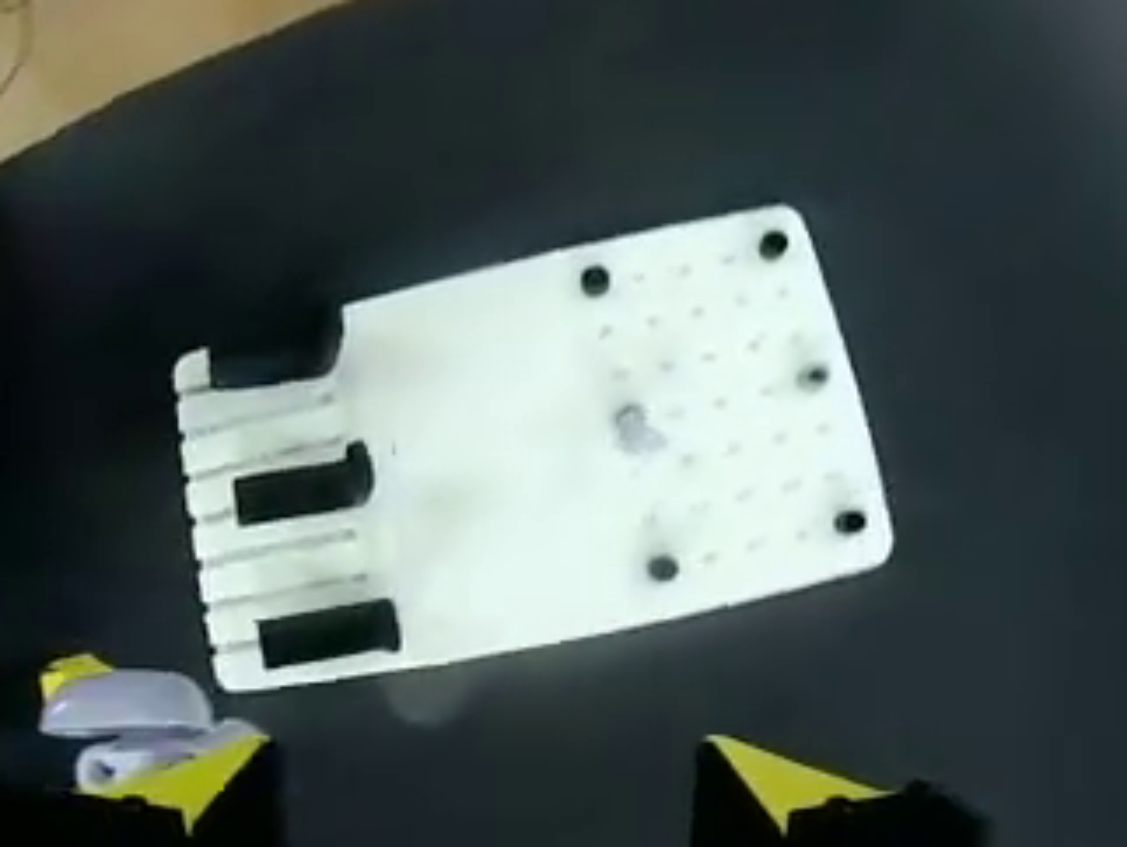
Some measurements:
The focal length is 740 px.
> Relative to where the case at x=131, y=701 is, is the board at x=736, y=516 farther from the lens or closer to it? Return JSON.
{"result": "farther"}
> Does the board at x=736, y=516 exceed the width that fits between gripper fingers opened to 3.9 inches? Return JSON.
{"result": true}
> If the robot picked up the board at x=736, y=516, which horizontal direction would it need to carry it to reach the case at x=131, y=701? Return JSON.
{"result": "left"}
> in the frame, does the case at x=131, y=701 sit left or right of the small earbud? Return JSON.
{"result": "left"}
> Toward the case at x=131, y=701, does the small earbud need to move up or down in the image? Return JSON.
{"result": "down"}
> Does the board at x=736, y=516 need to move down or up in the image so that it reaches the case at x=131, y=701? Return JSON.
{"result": "down"}
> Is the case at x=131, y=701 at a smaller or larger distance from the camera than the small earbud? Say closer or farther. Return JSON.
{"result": "closer"}
